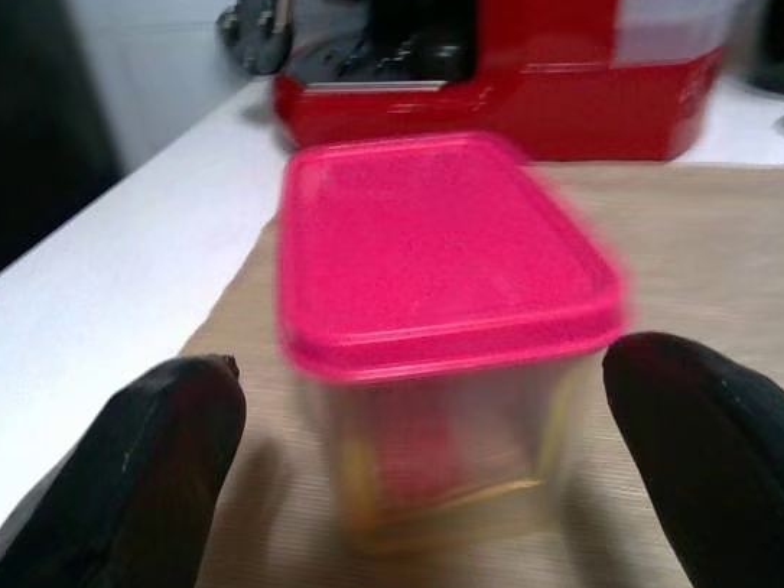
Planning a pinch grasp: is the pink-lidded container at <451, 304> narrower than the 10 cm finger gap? yes
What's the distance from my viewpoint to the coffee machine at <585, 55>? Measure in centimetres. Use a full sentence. The coffee machine at <585, 55> has a depth from the camera of 29.4 cm.
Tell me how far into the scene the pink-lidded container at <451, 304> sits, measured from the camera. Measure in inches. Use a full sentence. The depth of the pink-lidded container at <451, 304> is 4.3 in.
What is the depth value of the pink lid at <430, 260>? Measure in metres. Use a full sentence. The z-distance from the camera to the pink lid at <430, 260> is 0.124 m.
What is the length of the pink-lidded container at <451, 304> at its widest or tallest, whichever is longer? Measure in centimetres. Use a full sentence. Measured along its longest side, the pink-lidded container at <451, 304> is about 11.2 cm.
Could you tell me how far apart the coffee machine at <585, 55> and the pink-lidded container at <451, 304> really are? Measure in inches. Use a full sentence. Measured point to point, the coffee machine at <585, 55> and the pink-lidded container at <451, 304> are 9.5 in apart.
